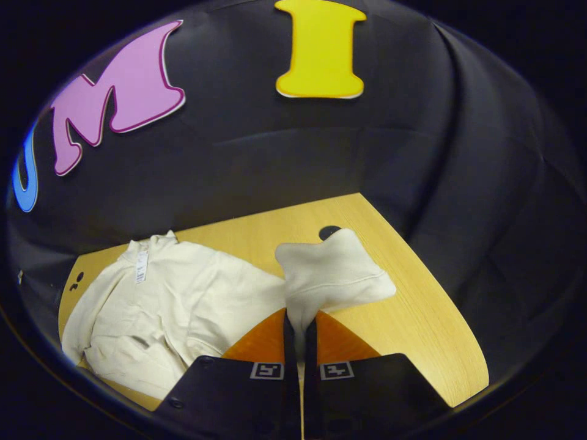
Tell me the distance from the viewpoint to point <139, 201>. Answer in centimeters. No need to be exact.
~36 cm

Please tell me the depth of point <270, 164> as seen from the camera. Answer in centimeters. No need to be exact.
~39 cm

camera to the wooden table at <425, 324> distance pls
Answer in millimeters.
~205 mm

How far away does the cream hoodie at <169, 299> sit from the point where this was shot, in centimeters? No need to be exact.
~29 cm

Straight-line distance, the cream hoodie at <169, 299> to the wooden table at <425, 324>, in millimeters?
~441 mm

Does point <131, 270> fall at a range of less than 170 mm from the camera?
no

